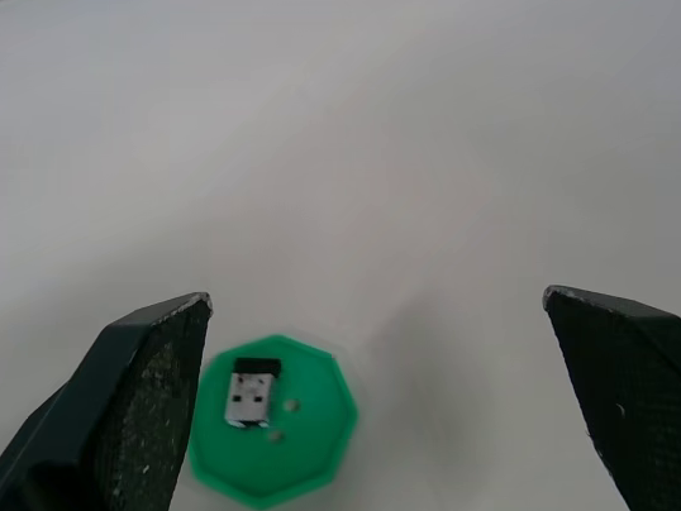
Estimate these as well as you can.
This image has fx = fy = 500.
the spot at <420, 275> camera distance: 0.180 m
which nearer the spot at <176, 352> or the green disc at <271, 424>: the spot at <176, 352>
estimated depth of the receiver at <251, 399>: 0.139 m
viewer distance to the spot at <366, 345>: 0.163 m
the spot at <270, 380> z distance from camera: 0.143 m
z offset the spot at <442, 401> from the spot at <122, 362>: 0.081 m
